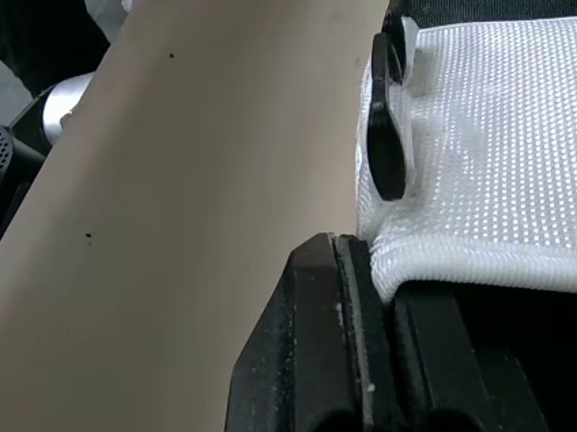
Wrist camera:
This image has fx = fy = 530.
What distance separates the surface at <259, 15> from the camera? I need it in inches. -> Maybe 8.4 inches.
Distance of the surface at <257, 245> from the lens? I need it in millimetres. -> I'd estimate 154 millimetres.
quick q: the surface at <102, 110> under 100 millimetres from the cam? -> nope
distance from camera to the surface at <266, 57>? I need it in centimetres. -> Approximately 19.9 centimetres.
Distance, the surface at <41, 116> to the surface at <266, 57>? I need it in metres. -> Best guess: 0.209 metres.
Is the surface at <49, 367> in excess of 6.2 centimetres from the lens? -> yep
